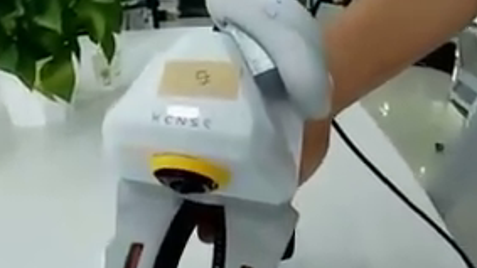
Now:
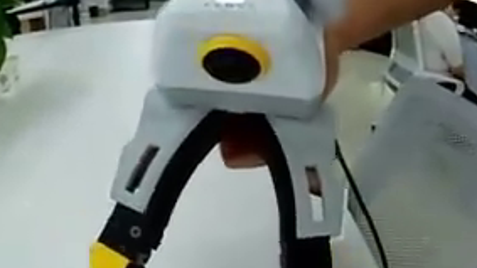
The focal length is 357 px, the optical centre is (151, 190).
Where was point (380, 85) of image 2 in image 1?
[443, 104]
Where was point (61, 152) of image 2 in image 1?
hidden
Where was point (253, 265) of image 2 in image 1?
[367, 251]
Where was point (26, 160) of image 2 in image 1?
hidden
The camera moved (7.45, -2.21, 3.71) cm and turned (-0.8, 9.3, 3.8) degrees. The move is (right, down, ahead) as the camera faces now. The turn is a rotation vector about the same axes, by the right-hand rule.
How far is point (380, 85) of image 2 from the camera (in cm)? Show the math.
Same point in image 1: (443, 104)
Lens distortion: too large to triangulate
Estimated depth ≈ 321.6 cm
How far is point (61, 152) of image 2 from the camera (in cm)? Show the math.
Same point in image 1: hidden, so can't triangulate
Estimated depth ≈ 48.0 cm
